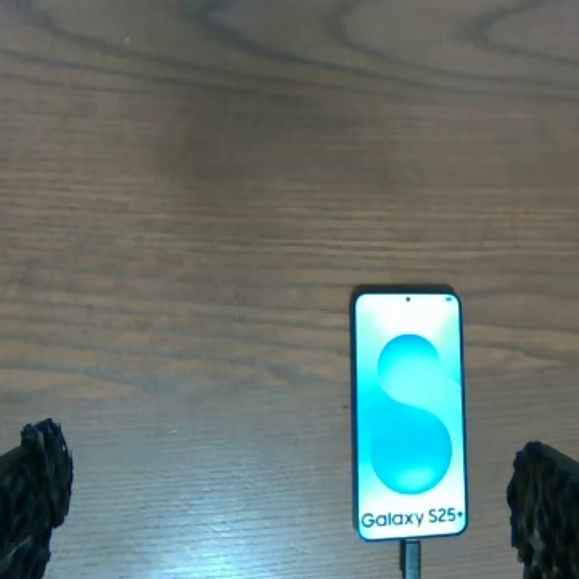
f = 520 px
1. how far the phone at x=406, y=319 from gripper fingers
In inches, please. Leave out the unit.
10.2
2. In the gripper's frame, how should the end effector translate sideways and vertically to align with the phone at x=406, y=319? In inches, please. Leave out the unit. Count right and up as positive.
3.0, -3.8
